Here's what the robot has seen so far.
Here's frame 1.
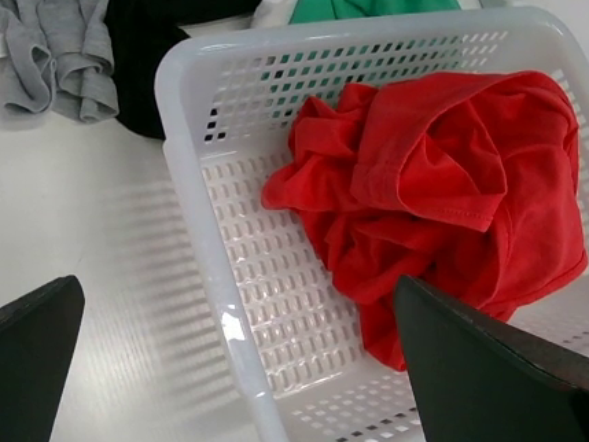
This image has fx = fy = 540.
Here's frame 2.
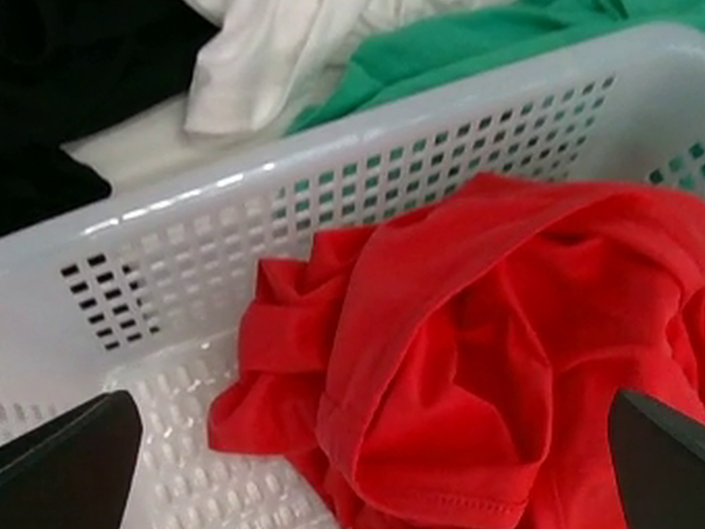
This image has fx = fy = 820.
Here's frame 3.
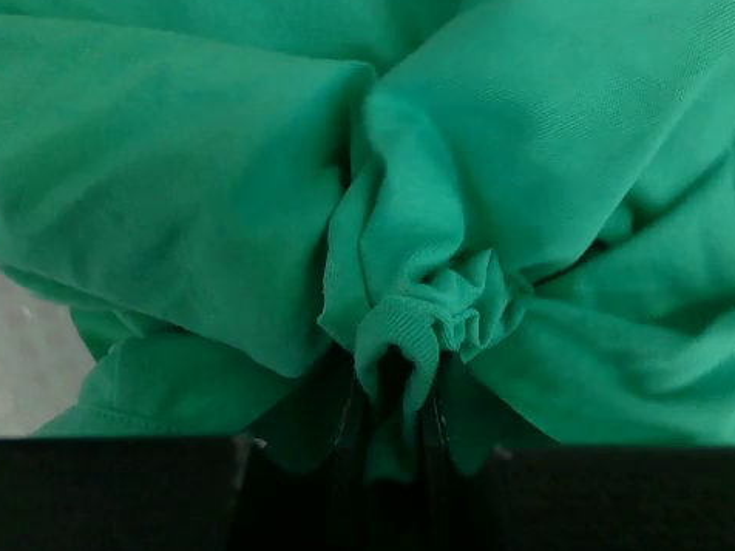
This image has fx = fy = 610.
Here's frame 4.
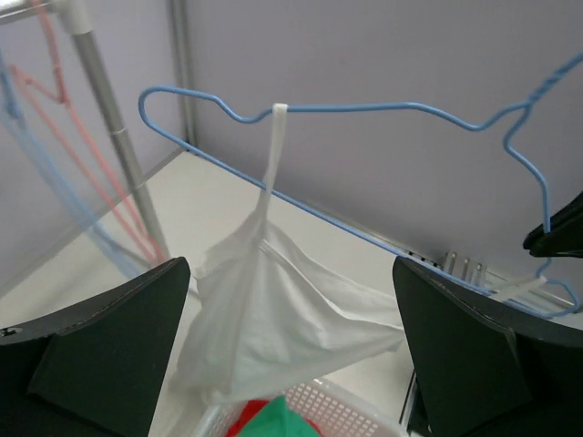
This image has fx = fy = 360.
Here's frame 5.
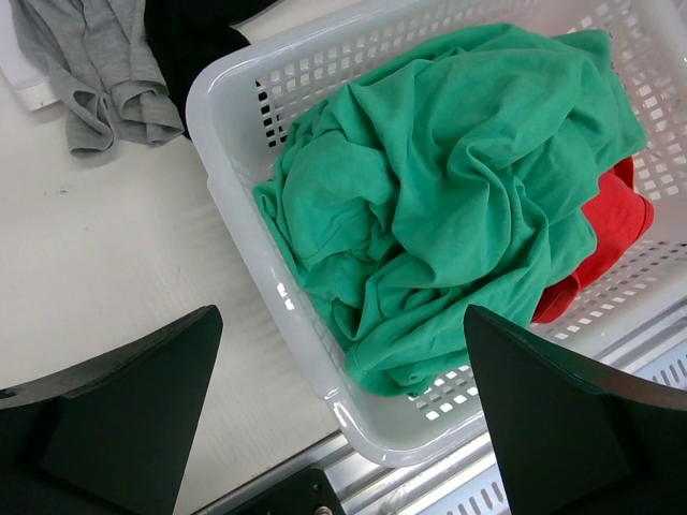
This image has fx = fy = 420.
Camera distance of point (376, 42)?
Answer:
0.283 metres
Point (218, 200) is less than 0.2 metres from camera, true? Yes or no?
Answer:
No
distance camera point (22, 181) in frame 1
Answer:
0.352 metres
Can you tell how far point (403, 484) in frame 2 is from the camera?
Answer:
0.270 metres
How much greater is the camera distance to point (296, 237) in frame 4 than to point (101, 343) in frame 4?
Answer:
0.722 metres
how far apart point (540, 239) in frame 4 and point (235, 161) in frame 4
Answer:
0.822 metres
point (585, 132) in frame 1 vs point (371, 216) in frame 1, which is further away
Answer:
Point (585, 132) in frame 1
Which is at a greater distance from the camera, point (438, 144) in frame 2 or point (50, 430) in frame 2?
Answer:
Point (438, 144) in frame 2
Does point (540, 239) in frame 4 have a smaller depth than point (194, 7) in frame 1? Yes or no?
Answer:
Yes
